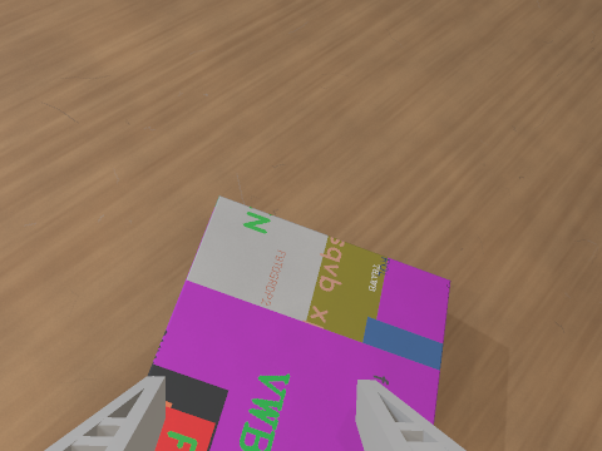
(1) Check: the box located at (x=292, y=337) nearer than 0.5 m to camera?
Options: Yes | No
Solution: Yes
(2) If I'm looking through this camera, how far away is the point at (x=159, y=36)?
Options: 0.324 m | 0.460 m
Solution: 0.324 m
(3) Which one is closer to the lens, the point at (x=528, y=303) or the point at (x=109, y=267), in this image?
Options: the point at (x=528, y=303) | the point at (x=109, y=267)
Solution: the point at (x=109, y=267)
